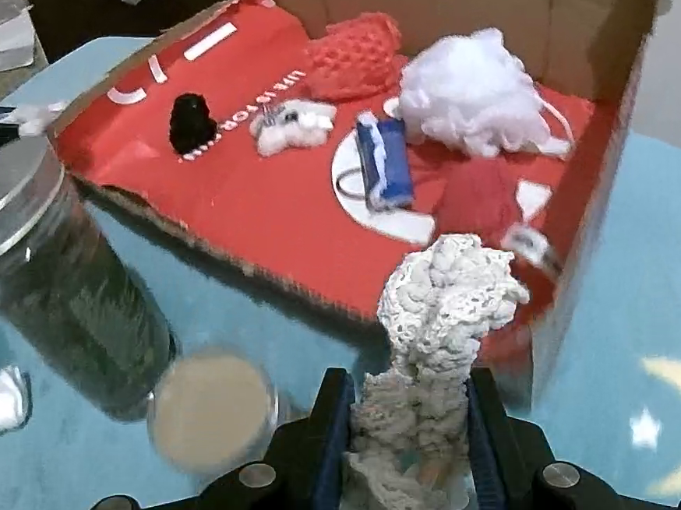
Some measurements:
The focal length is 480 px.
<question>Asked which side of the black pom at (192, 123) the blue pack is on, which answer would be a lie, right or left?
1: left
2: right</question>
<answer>1</answer>
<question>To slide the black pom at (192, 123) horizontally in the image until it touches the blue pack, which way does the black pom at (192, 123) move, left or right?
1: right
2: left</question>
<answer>1</answer>
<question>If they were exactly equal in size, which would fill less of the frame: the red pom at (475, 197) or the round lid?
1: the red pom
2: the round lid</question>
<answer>1</answer>
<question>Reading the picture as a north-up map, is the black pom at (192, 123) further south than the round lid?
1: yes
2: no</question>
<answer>2</answer>
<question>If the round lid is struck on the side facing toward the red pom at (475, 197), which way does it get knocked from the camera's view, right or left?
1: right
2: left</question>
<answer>2</answer>
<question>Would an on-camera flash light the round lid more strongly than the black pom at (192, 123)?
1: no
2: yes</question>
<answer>2</answer>
